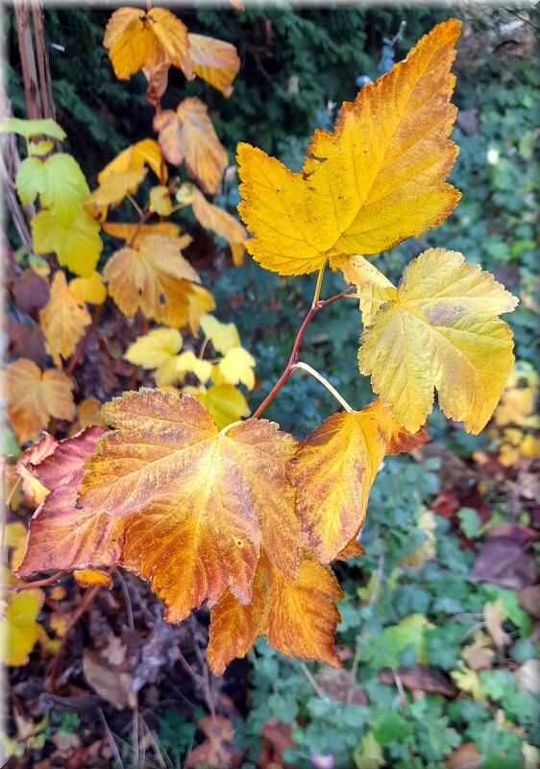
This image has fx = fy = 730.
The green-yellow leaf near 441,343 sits 19.7cm from the camera.
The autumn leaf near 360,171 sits 18.8cm from the camera.
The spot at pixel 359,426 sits 21.6cm from the camera.
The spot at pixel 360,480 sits 20.6cm from the camera.
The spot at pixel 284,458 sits 20.8cm from the camera.
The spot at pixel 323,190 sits 19.0cm from the camera.
